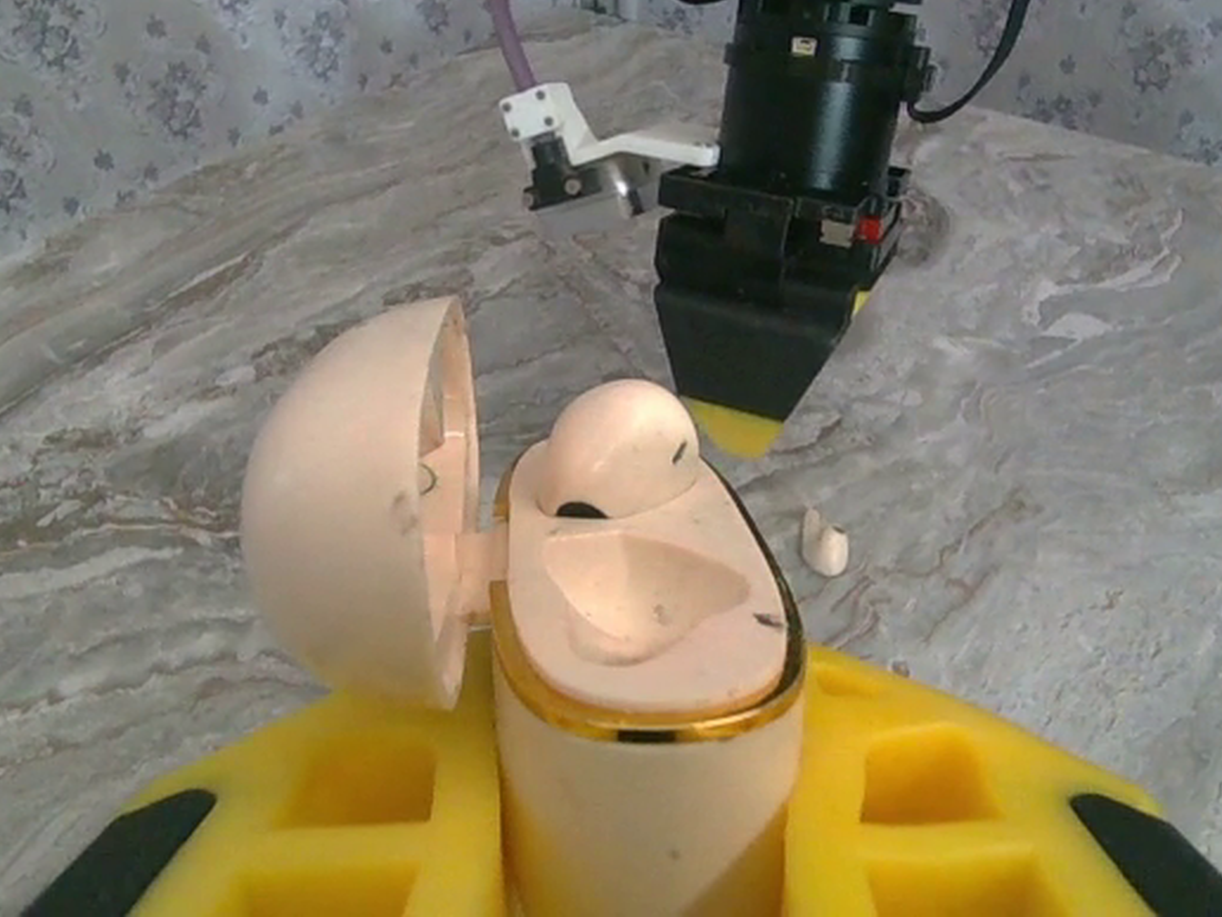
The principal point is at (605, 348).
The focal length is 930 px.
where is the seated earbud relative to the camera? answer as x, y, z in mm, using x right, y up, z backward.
(1, -9, -76)

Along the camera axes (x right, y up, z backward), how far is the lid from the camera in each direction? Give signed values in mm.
(-18, -12, -67)

